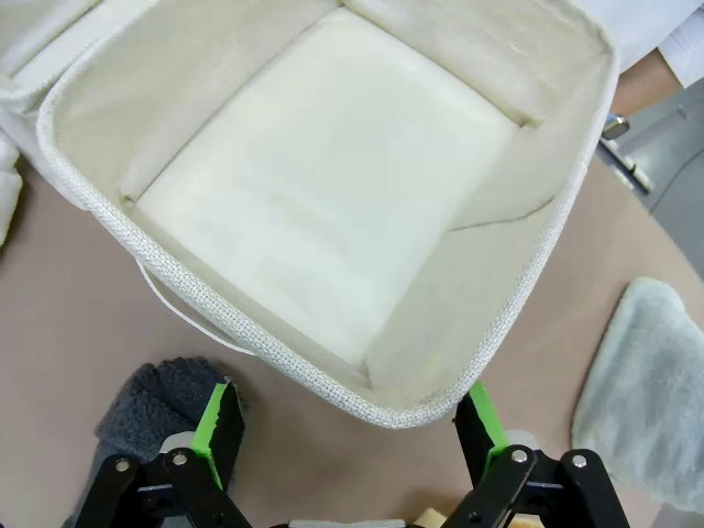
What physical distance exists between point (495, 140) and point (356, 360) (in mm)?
211

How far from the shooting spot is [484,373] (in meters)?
0.274

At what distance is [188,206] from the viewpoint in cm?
25.8

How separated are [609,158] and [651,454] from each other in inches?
67.04

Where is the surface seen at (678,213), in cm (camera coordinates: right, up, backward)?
(158.9, 28.3, -147.1)

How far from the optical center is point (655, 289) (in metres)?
0.282

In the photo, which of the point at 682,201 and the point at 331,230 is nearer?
the point at 331,230

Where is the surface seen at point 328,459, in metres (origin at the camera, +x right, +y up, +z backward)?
(-0.016, -0.124, -0.245)

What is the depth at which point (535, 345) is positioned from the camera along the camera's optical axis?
0.285 meters

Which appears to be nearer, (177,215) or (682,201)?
(177,215)

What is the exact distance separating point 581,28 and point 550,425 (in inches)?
11.74

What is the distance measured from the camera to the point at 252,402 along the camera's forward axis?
0.244 meters

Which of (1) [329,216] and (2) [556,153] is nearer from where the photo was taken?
(2) [556,153]

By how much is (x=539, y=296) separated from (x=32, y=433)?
16.05 inches

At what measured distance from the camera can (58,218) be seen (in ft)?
0.798

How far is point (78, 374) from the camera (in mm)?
226

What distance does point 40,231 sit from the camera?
0.783 ft

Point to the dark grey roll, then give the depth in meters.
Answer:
(155, 402), 0.183 meters
